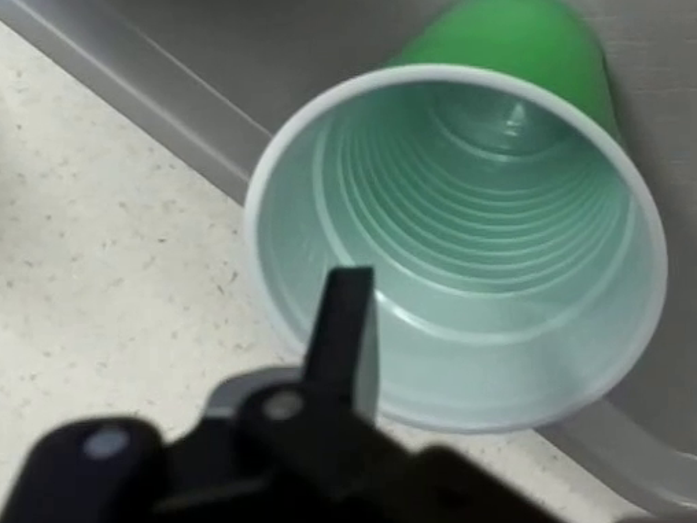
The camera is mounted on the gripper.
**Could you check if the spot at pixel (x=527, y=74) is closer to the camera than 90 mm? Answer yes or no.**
no

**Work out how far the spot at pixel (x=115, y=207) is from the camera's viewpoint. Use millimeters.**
The spot at pixel (x=115, y=207) sits about 384 mm away.

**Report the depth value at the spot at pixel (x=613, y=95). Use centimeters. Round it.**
It's roughly 31 cm from the lens.

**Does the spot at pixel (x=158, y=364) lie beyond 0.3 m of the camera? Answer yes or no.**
yes

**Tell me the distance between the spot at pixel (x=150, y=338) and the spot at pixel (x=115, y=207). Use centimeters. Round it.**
Estimated: 6 cm.

